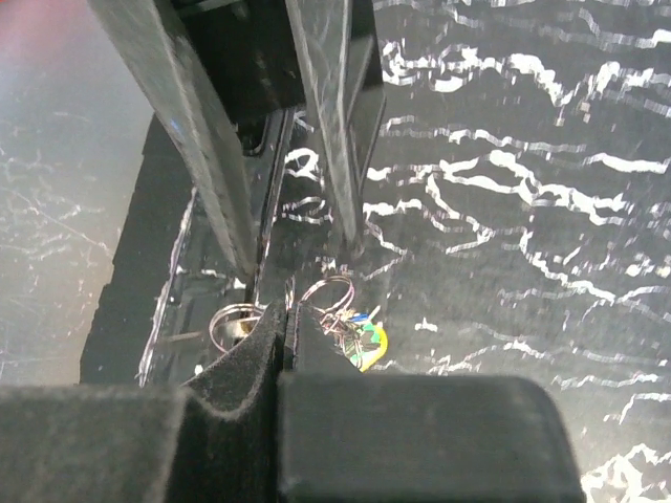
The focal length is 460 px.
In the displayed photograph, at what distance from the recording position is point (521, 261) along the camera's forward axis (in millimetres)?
358

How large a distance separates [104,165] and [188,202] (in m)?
0.095

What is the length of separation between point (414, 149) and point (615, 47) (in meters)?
0.215

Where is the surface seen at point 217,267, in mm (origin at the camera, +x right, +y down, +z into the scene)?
(-97, 13, 367)

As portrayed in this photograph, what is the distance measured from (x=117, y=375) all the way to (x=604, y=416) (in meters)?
0.351

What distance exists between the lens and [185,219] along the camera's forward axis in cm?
38.1

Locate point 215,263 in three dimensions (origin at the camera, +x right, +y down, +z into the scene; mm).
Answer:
(-99, 10, 368)

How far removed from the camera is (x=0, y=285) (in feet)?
1.208

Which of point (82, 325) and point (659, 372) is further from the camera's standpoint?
point (82, 325)

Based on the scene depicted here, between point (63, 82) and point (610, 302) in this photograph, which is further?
point (63, 82)

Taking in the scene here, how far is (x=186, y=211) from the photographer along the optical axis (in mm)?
384

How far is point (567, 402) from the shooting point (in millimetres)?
320

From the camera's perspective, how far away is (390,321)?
1.132ft

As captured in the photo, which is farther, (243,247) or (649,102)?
(649,102)

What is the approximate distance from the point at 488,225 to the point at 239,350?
0.309m

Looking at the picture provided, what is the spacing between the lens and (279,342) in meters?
0.104

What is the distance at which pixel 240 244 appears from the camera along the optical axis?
0.448ft

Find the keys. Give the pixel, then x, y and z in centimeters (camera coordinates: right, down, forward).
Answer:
[363, 337], at (2.0, 6.5, 34.1)
